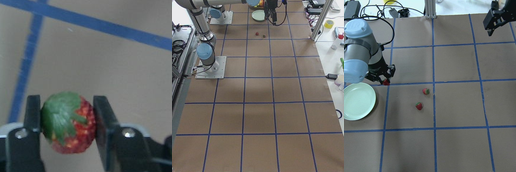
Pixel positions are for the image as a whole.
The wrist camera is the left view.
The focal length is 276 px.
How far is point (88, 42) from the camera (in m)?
0.219
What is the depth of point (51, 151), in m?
0.254
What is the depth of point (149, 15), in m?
0.211
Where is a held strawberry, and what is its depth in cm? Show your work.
Location: (67, 123)
Edges: (68, 91), (68, 153)
Size in pixels = 153 - 91 = 62 px
Physical size ≈ 3.1 cm
Distance from the camera = focal length * physical size / size in pixels = 276 * 3.1 / 62 = 13.8 cm
